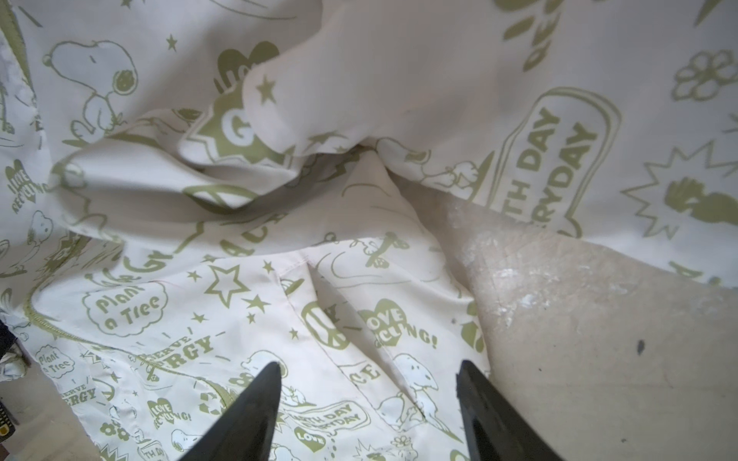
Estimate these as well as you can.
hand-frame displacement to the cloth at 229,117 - 4.0 cm left; 8.1 cm up; 1.7 cm forward.
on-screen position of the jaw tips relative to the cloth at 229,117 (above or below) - Below.
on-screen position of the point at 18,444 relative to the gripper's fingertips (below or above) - Below.
